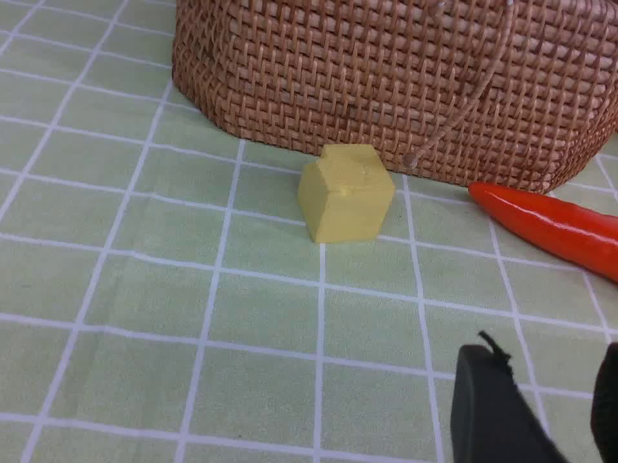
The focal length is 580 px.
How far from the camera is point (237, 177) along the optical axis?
0.310 meters

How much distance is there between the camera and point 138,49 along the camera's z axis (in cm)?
37.6

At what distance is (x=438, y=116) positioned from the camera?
0.956 feet

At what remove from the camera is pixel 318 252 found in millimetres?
283

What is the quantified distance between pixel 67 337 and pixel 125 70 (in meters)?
0.194

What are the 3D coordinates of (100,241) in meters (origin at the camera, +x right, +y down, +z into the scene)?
(-0.091, 0.004, 0.257)

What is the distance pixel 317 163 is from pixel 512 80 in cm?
10.1

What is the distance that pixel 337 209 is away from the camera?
0.268 metres

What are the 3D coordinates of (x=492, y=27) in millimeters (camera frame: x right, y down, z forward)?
(82, -91, 260)

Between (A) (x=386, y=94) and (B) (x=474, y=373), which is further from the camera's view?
(A) (x=386, y=94)

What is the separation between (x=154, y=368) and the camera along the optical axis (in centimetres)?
21.9

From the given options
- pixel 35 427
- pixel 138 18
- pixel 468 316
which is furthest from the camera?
pixel 138 18

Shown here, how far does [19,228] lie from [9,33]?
6.48 inches

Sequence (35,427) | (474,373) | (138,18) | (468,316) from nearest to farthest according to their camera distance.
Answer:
(474,373)
(35,427)
(468,316)
(138,18)

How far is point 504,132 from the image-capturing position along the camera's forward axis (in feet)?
0.977

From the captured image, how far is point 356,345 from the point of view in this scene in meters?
0.250

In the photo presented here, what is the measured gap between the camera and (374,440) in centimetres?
22.0

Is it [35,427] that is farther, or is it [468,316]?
[468,316]

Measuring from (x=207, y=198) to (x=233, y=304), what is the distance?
2.65 inches

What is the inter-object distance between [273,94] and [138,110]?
83mm

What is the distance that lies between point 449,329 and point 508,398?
18.1 cm

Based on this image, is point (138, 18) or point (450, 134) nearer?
point (450, 134)

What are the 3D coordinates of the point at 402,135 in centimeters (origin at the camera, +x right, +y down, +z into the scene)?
(4.9, -5.0, 30.1)
